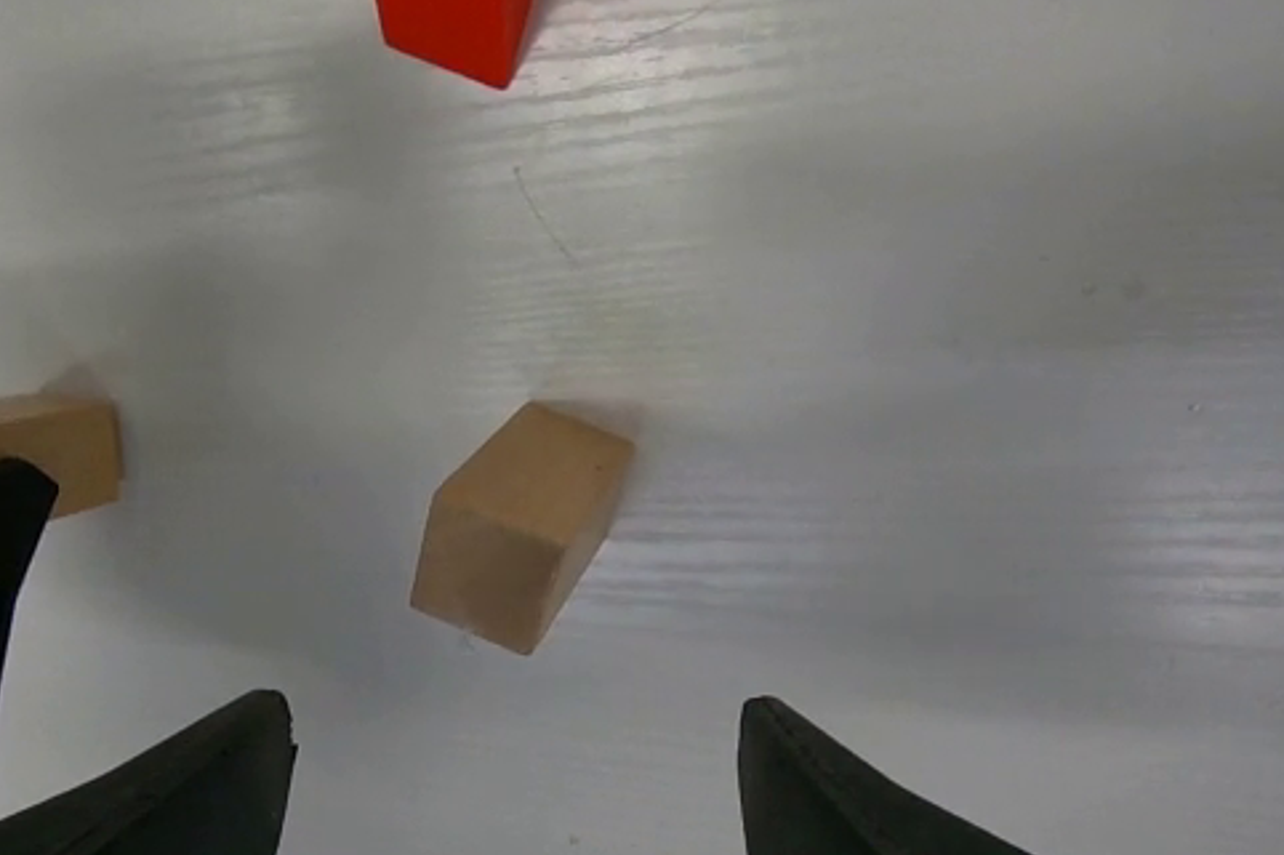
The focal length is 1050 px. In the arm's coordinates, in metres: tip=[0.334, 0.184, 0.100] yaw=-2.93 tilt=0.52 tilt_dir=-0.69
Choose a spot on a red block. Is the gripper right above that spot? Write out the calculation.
Red block: pixel (454, 6)
Going straight down, the gripper lands at: (659, 504)
Error right in the picture ≈ -0.035 m
Error up in the picture ≈ 0.092 m
Picture right, in the arm's axes = (cos(yaw), sin(yaw)) = (cos(-2.93), sin(-2.93)) = (-0.978, -0.210)
Picture up, in the arm's axes = (-sin(yaw), cos(yaw)) = (0.210, -0.978)
Move = error right × picture right + error up × picture up = -0.035 × (-0.978, -0.210) + 0.092 × (0.210, -0.978) = (0.054, -0.083) m
Goal = tip + move = (0.334, 0.184) + (0.054, -0.083) = (0.388, 0.101) m
Distance to move = √(0.054² + (-0.083)²) = 0.099 m
Lined up (within 0.02 m)? 0.099 ≥ 0.02, so no
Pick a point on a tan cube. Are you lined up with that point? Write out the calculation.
Tan cube: pixel (523, 512)
Going straight down, the gripper lands at: (659, 504)
Error right in the picture ≈ -0.013 m
Error up in the picture ≈ 0.015 m
Picture right, in the arm's axes = (cos(yaw), sin(yaw)) = (cos(-2.93), sin(-2.93)) = (-0.978, -0.210)
Picture up, in the arm's axes = (-sin(yaw), cos(yaw)) = (0.210, -0.978)
Move = error right × picture right + error up × picture up = -0.013 × (-0.978, -0.210) + 0.015 × (0.210, -0.978) = (0.016, -0.012) m
Goal = tip + move = (0.334, 0.184) + (0.016, -0.012) = (0.350, 0.172) m
Distance to move = √(0.016² + (-0.012)²) = 0.02000 m
Lined up (within 0.02 m)? 0.02000 ≥ 0.02, so no
